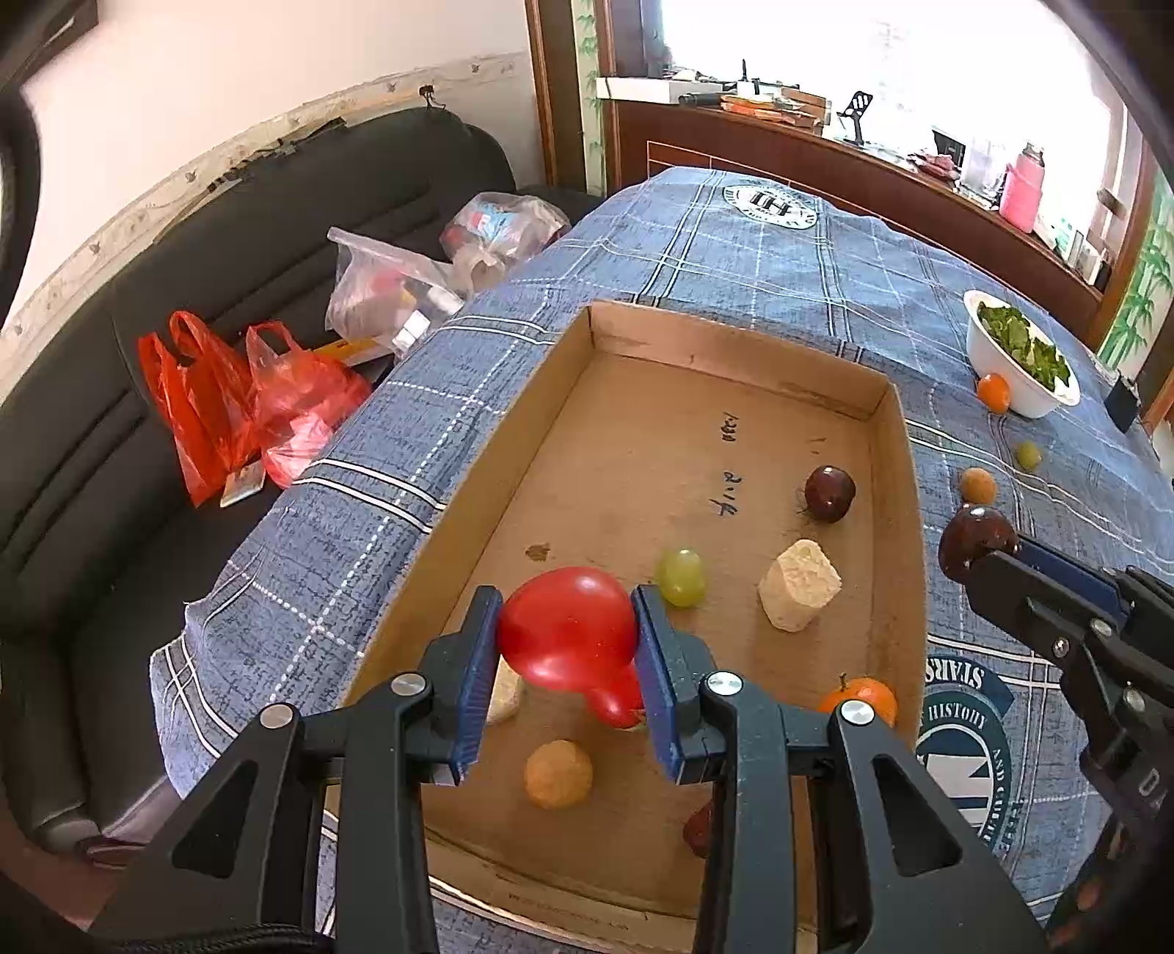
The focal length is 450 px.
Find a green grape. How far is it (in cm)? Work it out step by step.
Location: (679, 574)
Edges: (674, 551), (686, 607)
Apparent size = sqrt((686 - 674)^2 + (607 - 551)^2) = 57 px
Real size ≈ 2.4 cm
Distance = focal length * real size / apparent size = 450 * 2.4 / 57 = 18.9 cm
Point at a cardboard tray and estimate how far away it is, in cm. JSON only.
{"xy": [613, 461], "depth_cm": 23.9}
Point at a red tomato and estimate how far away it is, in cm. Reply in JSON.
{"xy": [569, 624], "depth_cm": 9.9}
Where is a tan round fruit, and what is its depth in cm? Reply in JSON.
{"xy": [556, 766], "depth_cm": 13.4}
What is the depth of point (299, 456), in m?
0.586
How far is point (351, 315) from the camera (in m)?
0.757
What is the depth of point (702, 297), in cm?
33.4
